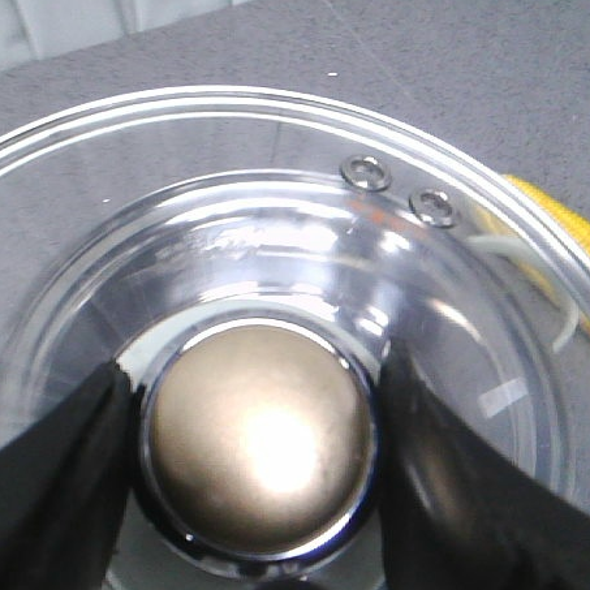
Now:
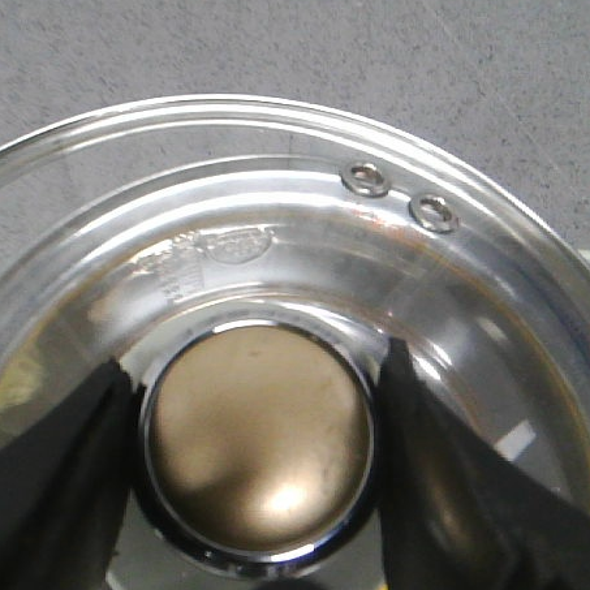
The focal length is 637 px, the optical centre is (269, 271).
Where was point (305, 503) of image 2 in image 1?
moved
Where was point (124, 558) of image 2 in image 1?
moved
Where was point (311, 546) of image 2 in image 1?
moved
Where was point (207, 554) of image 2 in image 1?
moved
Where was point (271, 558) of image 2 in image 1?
moved
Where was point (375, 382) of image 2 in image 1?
on the gripper
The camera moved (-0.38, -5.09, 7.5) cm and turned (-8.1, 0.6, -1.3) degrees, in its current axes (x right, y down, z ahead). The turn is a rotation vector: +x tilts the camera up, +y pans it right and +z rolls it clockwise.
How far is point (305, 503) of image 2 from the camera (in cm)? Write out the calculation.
In image 1: it moved, so can't triangulate
Depth ≈ 10.1 cm
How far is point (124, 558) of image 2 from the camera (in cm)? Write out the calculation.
In image 1: it moved, so can't triangulate
Depth ≈ 10.9 cm
